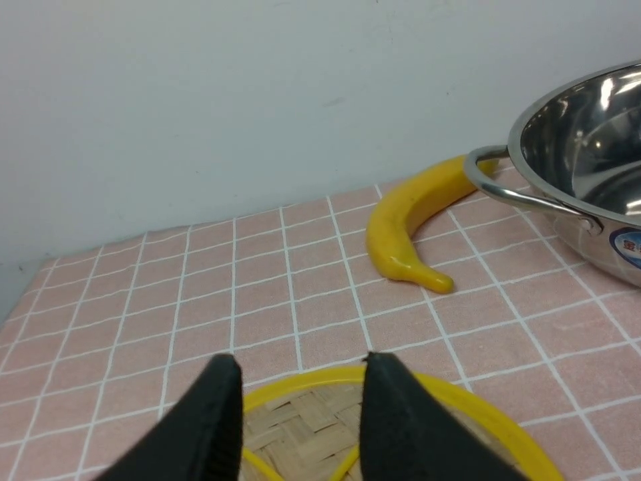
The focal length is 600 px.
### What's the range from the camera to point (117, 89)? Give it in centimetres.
52.5 cm

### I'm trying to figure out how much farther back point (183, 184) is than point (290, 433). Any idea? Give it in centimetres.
26.0 cm

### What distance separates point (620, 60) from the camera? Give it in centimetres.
55.5 cm

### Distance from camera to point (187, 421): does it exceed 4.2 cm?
yes

